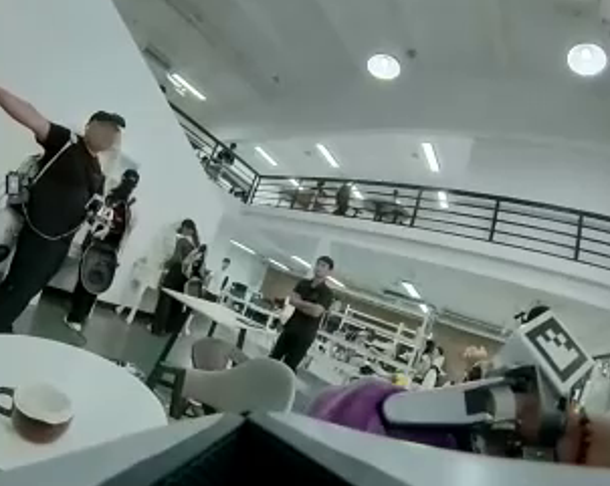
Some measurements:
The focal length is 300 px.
sensor-to-spot at <291, 384> distance ... 3.1 ft.
direct distance the spot at <497, 95>–the spot at <166, 245> ... 19.8 ft.
the spot at <497, 95> range from camera ... 16.2 ft.
the spot at <192, 376> camera distance ... 3.3 ft.
the spot at <211, 345> distance to camera ... 4.6 ft.
Distance (the spot at <291, 384>, the spot at <342, 59>) ... 20.8 ft.
the spot at <219, 63> rearward offset from the spot at <342, 59> ... 3.2 ft.
